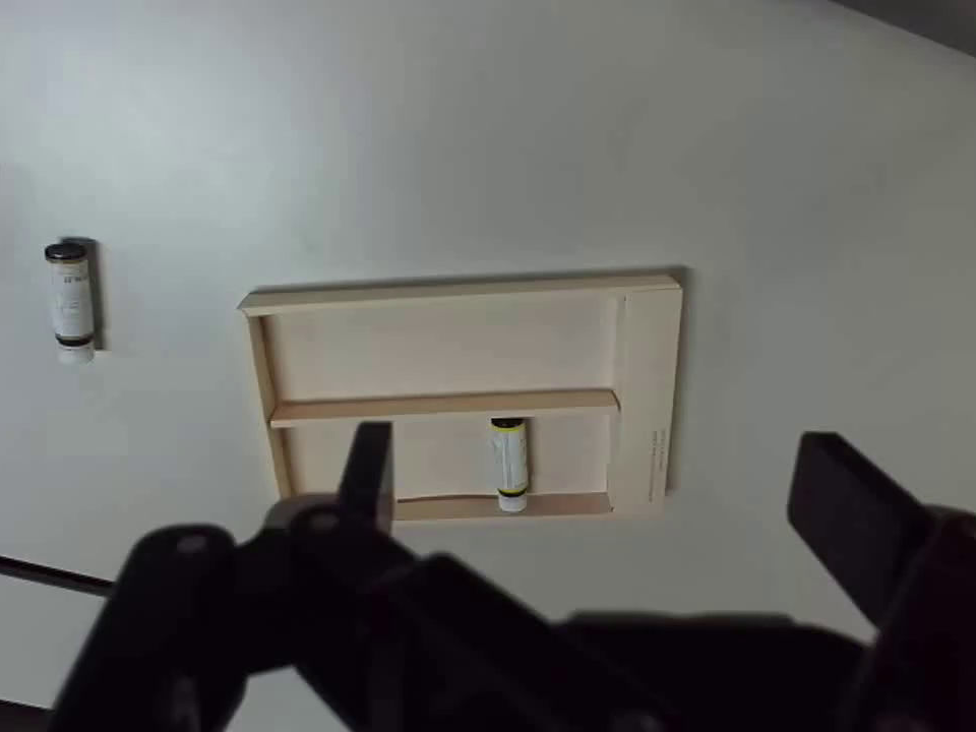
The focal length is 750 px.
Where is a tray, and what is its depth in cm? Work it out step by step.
Position in the image: (650, 398)
Endpoints: (261, 409), (676, 390)
Span in pixels = sqrt((676 - 261)^2 + (409 - 390)^2) = 415 px
Actual span ≈ 28.7 cm
Distance = focal length * actual span / span in pixels = 750 * 28.7 / 415 = 51.9 cm
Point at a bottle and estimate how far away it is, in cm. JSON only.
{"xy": [510, 461], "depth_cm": 53.2}
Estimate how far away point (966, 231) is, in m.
0.478
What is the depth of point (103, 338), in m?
0.513
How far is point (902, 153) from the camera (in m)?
0.456
